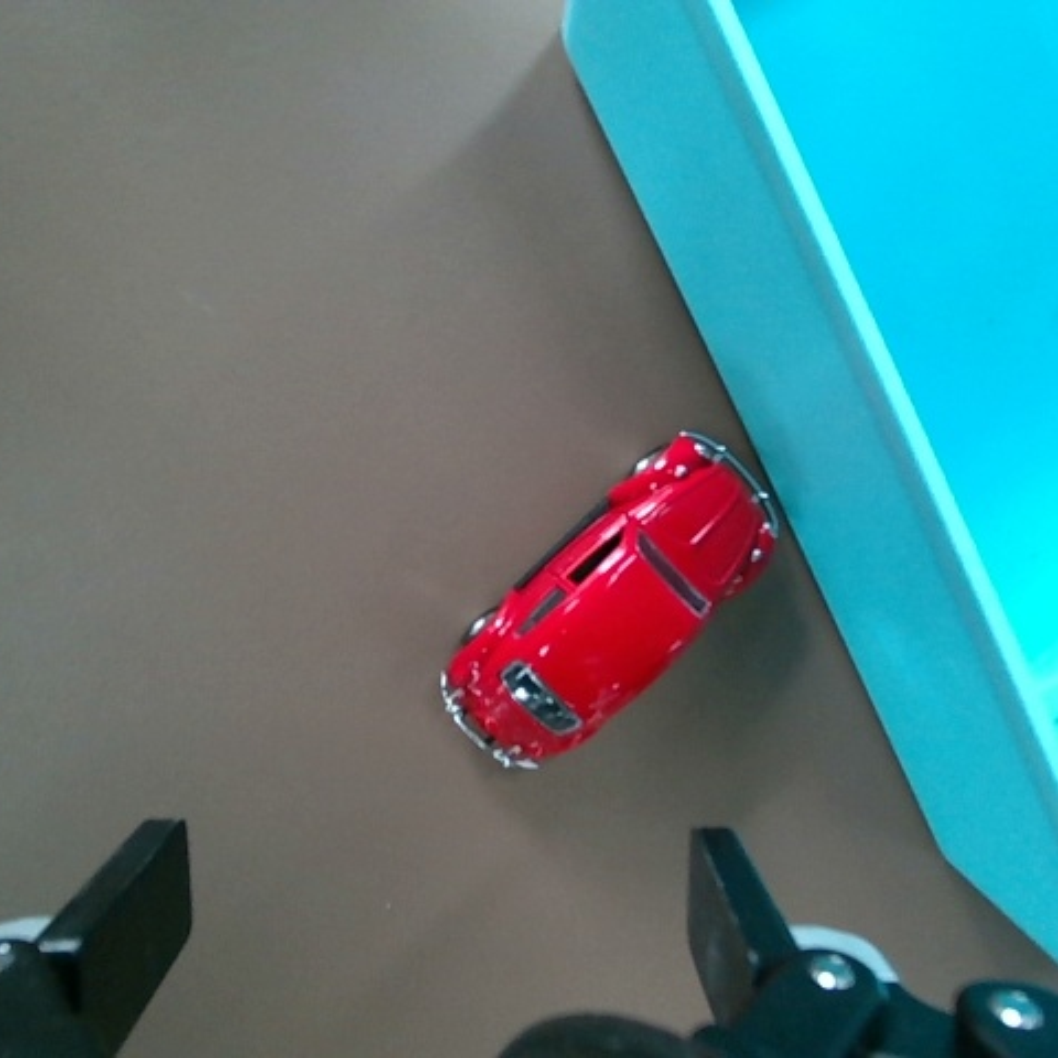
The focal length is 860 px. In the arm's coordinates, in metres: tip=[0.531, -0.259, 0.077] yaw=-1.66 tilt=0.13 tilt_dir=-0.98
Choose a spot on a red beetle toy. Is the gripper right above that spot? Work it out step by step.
Red beetle toy: pixel (611, 609)
Going straight down, the gripper lands at: (433, 739)
Error right in the picture ~ 0.044 m
Error up in the picture ~ 0.038 m
Picture right, in the arm's axes = (cos(yaw), sin(yaw)) = (cos(-1.66), sin(-1.66)) = (-0.089, -0.996)
Picture up, in the arm's axes = (-sin(yaw), cos(yaw)) = (0.996, -0.089)
Move = error right * picture right + error up * picture up = 0.044 * (-0.089, -0.996) + 0.038 * (0.996, -0.089) = (0.034, -0.047) m
New position = tip + move = (0.531, -0.259) + (0.034, -0.047) = (0.565, -0.306) m
Length of the move = sqrt(0.034**2 + (-0.047)**2) = 0.058 m
Lined up (within 0.02 m)? 0.058 >= 0.02, so no
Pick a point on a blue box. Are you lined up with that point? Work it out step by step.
Blue box: pixel (827, 439)
Going straight down, the gripper lands at: (433, 739)
Error right in the picture ~ 0.085 m
Error up in the picture ~ 0.078 m
Picture right, in the arm's axes = (cos(yaw), sin(yaw)) = (cos(-1.66), sin(-1.66)) = (-0.089, -0.996)
Picture up, in the arm's axes = (-sin(yaw), cos(yaw)) = (0.996, -0.089)
Move = error right * picture right + error up * picture up = 0.085 * (-0.089, -0.996) + 0.078 * (0.996, -0.089) = (0.070, -0.092) m
New position = tip + move = (0.531, -0.259) + (0.070, -0.092) = (0.601, -0.351) m
Length of the move = sqrt(0.070**2 + (-0.092)**2) = 0.116 m
Lined up (within 0.02 m)? 0.116 >= 0.02, so no
